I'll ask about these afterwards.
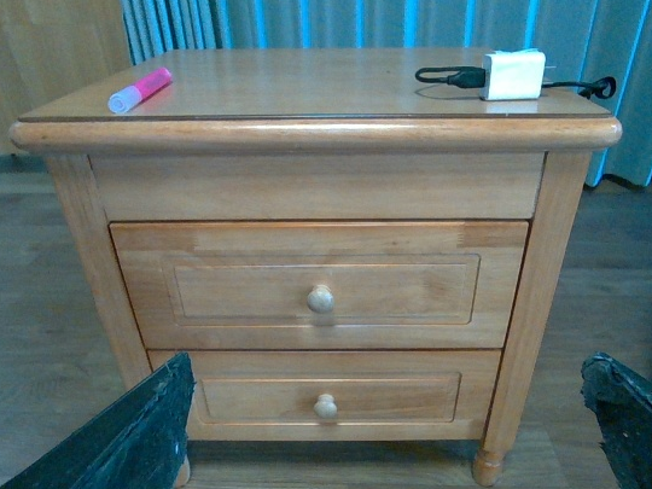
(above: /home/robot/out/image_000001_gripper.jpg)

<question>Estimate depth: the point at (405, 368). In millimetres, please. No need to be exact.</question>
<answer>Approximately 517 mm</answer>
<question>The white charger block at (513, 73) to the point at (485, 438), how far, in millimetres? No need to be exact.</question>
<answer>Approximately 424 mm</answer>
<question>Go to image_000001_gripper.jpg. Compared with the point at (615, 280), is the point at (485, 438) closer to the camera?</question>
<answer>Yes</answer>
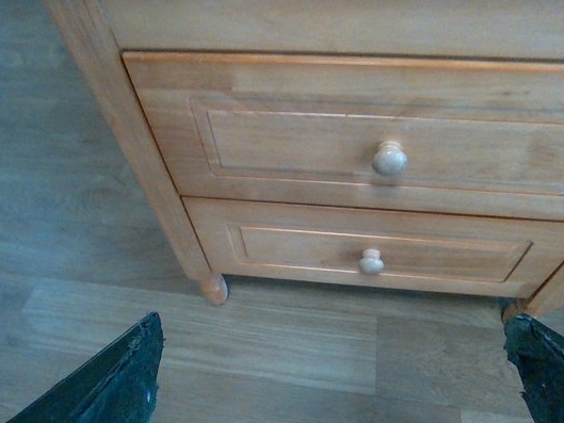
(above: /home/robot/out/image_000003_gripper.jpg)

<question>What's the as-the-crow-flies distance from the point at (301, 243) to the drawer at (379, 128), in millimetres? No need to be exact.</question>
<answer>Approximately 178 mm</answer>
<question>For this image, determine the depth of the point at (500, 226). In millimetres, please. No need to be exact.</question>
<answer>Approximately 378 mm</answer>
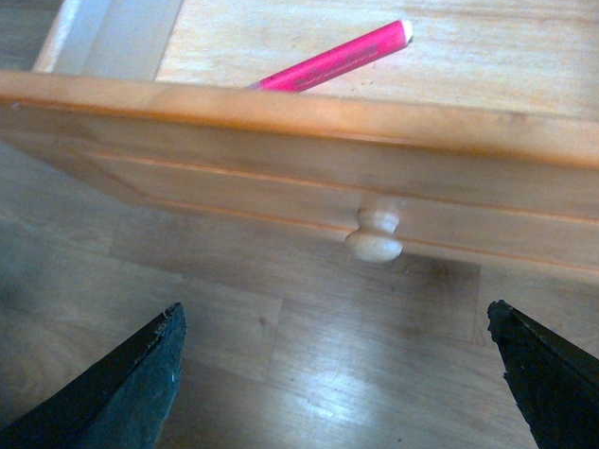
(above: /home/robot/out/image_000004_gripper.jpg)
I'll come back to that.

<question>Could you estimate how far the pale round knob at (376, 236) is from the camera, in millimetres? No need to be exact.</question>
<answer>Approximately 161 mm</answer>
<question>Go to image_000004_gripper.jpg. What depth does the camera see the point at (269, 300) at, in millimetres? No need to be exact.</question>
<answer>Approximately 513 mm</answer>
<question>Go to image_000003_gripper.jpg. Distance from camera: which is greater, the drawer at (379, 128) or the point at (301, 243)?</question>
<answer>The point at (301, 243)</answer>
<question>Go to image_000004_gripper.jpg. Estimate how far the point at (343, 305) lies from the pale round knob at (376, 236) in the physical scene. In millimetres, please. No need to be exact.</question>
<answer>Approximately 348 mm</answer>
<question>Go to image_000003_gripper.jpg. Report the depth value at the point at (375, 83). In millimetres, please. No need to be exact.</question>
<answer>Approximately 281 mm</answer>
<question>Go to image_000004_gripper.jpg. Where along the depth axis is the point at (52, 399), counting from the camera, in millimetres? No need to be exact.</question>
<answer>Approximately 67 mm</answer>
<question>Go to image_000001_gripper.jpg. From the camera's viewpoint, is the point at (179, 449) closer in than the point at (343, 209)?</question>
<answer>Yes</answer>
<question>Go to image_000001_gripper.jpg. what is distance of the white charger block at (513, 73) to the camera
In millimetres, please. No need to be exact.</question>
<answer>Approximately 407 mm</answer>
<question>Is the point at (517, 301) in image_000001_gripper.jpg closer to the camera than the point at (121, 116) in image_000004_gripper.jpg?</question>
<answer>No</answer>
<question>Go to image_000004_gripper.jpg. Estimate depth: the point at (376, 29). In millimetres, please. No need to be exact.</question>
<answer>Approximately 233 mm</answer>
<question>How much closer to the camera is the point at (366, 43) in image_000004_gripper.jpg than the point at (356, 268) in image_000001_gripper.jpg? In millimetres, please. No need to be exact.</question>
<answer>220 mm</answer>
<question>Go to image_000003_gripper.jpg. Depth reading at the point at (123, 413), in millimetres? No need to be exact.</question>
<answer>Approximately 81 mm</answer>
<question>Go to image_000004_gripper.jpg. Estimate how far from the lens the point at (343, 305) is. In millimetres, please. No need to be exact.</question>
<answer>Approximately 493 mm</answer>
